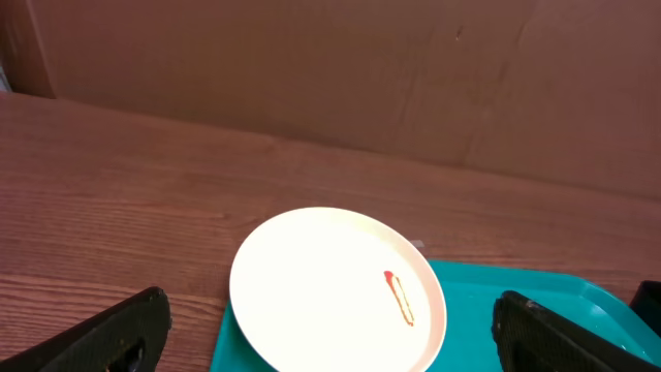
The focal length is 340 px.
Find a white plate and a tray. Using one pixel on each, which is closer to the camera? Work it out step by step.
White plate: pixel (324, 316), depth ≈ 28.1 cm
Tray: pixel (473, 283), depth ≈ 36.2 cm
Depths: 28.1 < 36.2
Answer: white plate
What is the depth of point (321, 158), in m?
0.557
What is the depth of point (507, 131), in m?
0.608
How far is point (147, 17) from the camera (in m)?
0.501
